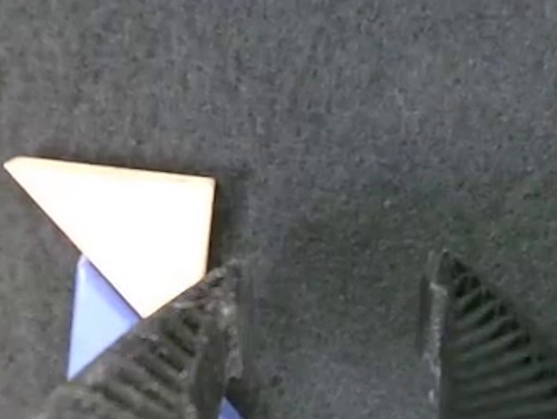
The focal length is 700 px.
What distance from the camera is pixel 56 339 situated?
0.138 meters

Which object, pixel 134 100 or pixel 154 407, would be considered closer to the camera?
pixel 154 407

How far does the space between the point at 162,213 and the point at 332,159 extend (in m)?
0.032

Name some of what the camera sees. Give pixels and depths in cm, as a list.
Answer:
- tan triangle (135,219): 12.4 cm

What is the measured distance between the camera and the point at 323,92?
0.126 m

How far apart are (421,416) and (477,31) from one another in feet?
0.252

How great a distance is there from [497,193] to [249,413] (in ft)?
0.215

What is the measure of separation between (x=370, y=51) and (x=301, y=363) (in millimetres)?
62

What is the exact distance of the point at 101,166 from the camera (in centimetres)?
12.5

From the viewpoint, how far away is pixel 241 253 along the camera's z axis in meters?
0.134

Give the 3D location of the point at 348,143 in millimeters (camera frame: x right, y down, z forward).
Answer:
(13, -12, 128)

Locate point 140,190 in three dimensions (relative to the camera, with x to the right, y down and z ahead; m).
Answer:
(-0.024, -0.003, 0.123)

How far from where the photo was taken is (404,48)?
0.124 meters

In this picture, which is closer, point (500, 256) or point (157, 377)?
point (157, 377)

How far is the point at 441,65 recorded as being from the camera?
4.90 inches

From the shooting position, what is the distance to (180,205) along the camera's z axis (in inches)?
4.87

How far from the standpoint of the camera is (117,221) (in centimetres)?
12.4

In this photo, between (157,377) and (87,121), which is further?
(87,121)
